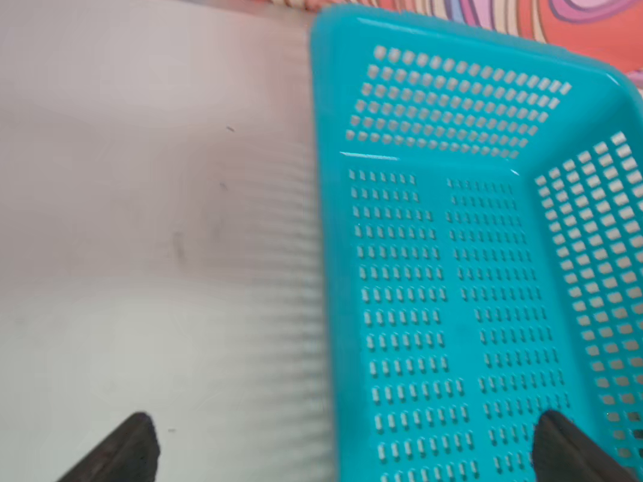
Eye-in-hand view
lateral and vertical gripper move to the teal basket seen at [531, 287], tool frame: right: 6.1 in, down: 4.5 in
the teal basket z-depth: 13.0 in
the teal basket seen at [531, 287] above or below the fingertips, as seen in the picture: above
